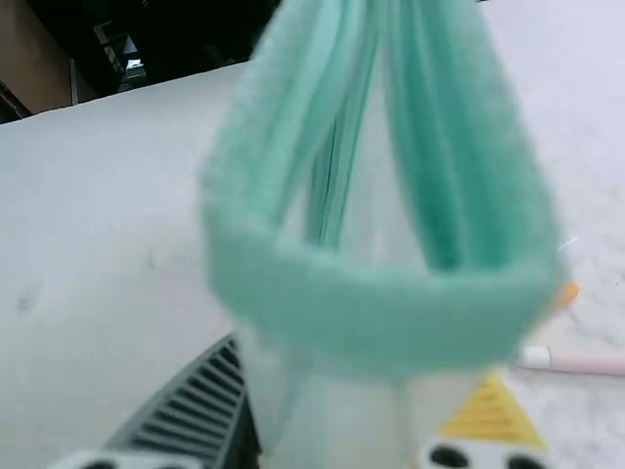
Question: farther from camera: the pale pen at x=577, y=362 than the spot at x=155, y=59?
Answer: No

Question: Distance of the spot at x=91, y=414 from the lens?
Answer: Roughly 23.7 centimeters

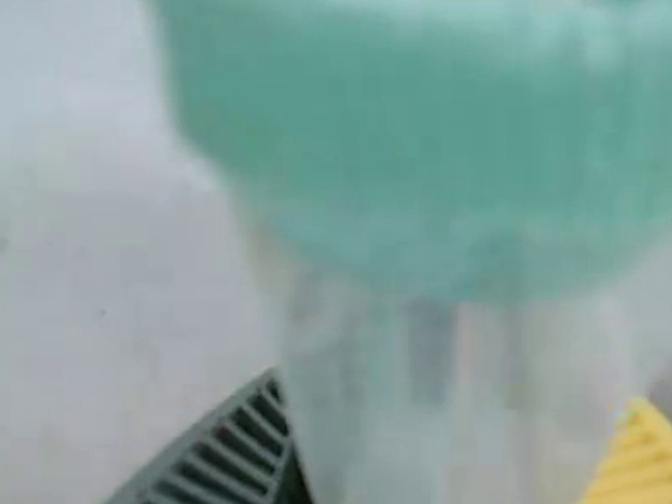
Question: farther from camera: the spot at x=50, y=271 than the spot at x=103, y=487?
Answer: Yes

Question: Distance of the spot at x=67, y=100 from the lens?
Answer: Roughly 32.8 centimeters

